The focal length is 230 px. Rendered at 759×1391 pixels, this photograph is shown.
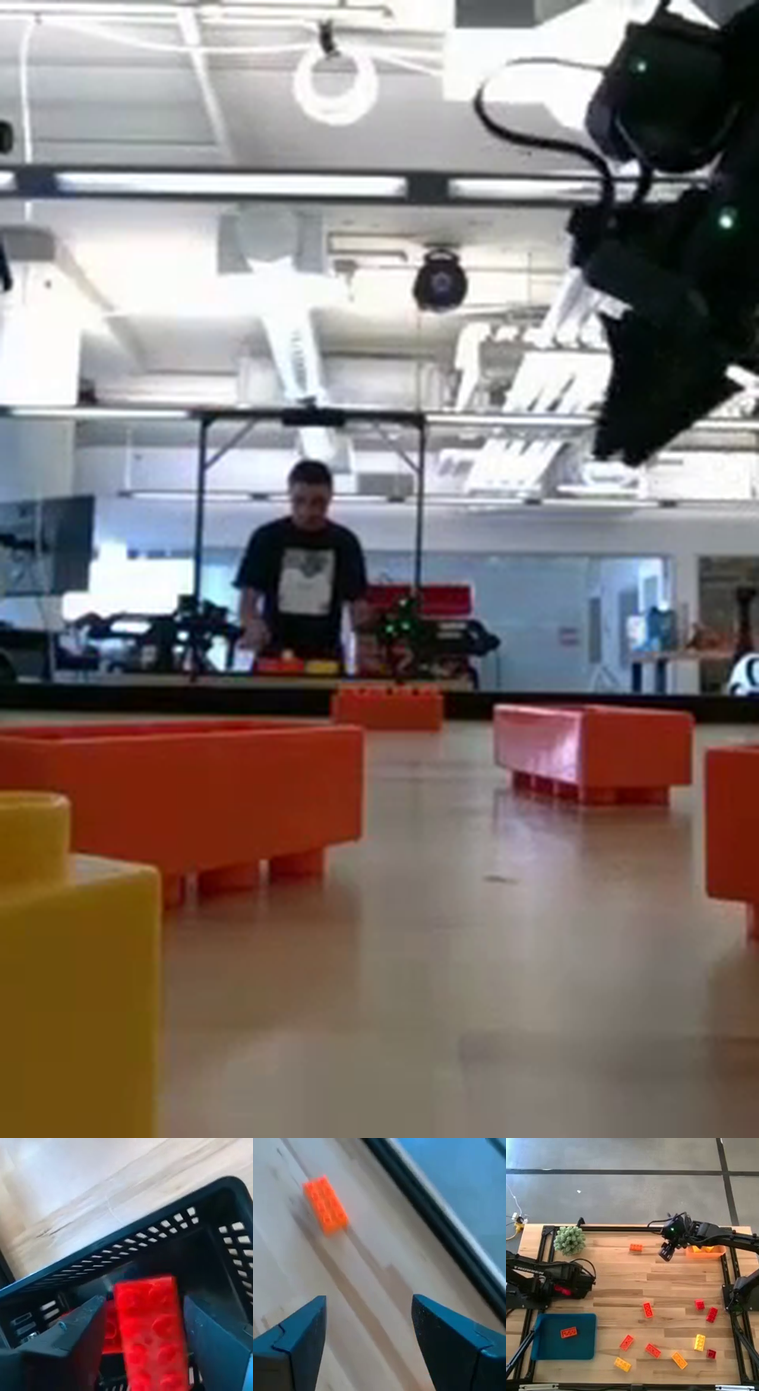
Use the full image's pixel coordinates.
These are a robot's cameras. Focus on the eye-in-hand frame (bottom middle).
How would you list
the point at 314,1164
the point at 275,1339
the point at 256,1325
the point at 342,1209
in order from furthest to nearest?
1. the point at 314,1164
2. the point at 342,1209
3. the point at 256,1325
4. the point at 275,1339

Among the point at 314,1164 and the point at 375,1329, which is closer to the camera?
the point at 375,1329

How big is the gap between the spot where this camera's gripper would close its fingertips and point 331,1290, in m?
0.16

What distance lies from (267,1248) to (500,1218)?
1301mm

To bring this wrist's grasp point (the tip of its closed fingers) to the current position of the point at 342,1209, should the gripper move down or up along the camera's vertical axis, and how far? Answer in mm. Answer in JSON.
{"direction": "up", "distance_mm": 83}

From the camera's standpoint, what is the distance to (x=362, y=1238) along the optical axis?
0.924 feet

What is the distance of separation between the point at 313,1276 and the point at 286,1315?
0.05 meters

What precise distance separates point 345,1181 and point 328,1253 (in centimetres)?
10.1

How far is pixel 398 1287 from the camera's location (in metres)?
0.28

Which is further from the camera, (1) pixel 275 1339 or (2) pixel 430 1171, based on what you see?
(2) pixel 430 1171

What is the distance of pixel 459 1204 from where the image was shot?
1.25m

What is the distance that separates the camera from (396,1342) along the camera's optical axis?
0.26 m

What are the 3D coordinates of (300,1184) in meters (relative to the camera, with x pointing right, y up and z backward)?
(-0.101, 0.103, -0.281)

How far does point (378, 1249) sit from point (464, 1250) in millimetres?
107

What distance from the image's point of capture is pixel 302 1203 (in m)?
0.28

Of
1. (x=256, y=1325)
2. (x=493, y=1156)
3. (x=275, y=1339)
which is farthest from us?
(x=493, y=1156)

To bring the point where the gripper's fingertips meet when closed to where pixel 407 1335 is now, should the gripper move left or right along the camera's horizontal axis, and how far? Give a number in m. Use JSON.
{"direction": "right", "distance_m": 0.034}

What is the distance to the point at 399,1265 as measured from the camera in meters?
0.28

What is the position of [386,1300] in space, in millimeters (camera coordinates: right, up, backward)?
(7, -42, -269)

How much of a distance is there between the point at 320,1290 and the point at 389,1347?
101mm

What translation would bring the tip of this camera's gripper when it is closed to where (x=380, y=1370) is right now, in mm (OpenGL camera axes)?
(4, -96, -139)

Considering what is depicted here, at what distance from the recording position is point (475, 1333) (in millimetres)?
72

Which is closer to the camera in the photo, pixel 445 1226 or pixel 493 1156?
pixel 445 1226

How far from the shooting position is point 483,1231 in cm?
118.2

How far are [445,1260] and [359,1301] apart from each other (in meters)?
0.12

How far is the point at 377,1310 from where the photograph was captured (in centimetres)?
26.4

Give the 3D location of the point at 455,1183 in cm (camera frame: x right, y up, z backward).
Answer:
(40.0, 43.3, -127.0)
